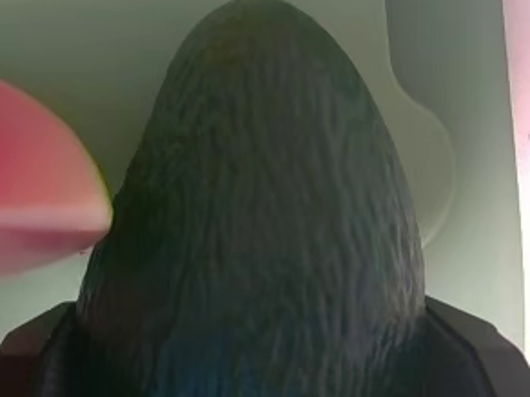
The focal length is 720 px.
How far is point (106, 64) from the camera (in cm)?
13.5
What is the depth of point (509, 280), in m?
0.143
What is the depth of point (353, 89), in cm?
11.0
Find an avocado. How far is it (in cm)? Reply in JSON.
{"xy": [251, 309], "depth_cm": 10.1}
